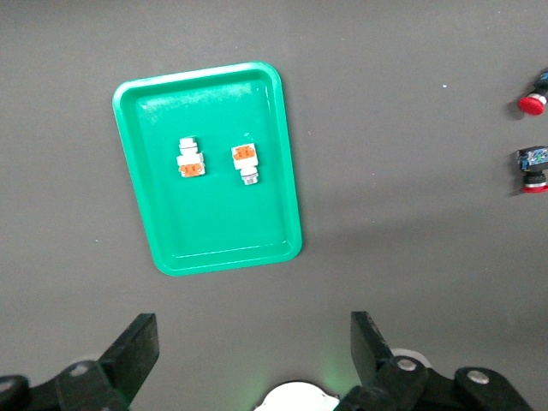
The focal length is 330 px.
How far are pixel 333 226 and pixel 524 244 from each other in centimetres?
36.2

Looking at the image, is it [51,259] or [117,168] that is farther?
[51,259]

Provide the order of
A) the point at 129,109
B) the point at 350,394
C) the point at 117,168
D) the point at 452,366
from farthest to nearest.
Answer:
the point at 452,366 → the point at 117,168 → the point at 129,109 → the point at 350,394

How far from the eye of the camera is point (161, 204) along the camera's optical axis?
1.908 ft

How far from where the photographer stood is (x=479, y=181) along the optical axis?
1.903ft

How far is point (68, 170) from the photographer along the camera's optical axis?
1.858 feet

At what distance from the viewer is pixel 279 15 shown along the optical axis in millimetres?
507

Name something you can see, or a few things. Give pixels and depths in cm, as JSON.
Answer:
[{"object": "tray", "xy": [214, 231], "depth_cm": 59.9}]

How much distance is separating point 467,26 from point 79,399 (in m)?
0.645

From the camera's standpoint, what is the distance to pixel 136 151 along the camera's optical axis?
54.0cm

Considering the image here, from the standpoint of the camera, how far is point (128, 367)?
0.122 meters

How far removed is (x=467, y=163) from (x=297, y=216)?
1.013 feet

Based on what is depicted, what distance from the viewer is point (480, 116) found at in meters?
0.550

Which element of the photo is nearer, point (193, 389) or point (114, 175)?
point (114, 175)

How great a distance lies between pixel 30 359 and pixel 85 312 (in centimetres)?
16.5

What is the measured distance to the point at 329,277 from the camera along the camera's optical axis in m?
0.627

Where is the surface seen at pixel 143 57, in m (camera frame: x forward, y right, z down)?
(0.520, -0.210, -0.239)

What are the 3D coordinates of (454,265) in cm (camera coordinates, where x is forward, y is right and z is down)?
(62.4, 33.6, 10.6)
